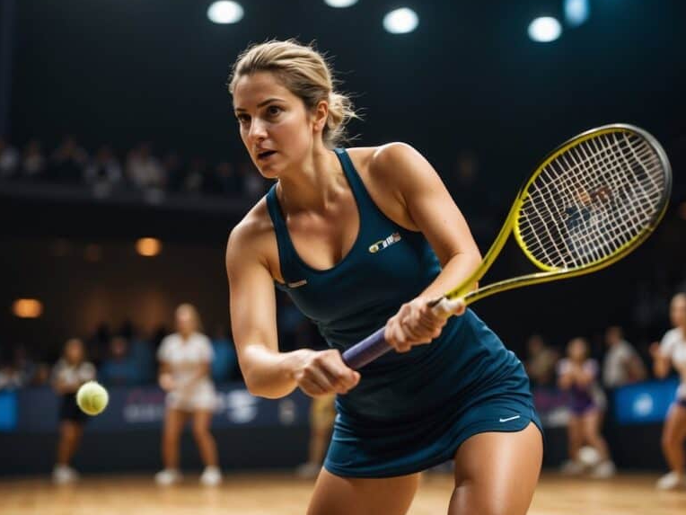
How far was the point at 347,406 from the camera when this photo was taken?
7.99ft

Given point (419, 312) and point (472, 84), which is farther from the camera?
point (472, 84)

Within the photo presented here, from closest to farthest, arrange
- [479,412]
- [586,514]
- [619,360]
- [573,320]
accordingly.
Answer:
[479,412] → [586,514] → [619,360] → [573,320]

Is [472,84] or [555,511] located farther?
[472,84]

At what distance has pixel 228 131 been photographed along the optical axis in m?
17.6

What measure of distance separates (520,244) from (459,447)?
1.78ft

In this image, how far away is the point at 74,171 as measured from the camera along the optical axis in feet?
46.2

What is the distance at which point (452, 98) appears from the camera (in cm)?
1679

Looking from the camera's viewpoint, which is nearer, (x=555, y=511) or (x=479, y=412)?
(x=479, y=412)

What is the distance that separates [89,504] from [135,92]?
11.4 meters

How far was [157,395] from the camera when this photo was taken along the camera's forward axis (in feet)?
36.9

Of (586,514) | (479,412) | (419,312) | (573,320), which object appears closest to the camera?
(419,312)

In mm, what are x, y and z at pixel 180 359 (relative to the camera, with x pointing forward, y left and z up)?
(9111, 1577, -990)

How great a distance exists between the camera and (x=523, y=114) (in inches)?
672

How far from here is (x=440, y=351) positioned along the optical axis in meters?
2.27

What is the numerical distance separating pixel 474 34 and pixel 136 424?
8296 millimetres

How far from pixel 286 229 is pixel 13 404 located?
30.4 feet

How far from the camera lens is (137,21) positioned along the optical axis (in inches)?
637

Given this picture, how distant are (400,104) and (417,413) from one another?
14.9 meters

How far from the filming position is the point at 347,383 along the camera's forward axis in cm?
182

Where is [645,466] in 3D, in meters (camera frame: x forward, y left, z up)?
(11.14, -3.54, -2.44)

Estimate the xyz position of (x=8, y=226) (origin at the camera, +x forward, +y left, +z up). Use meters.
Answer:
(14.25, 5.08, 0.46)

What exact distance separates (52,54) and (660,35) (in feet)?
33.5
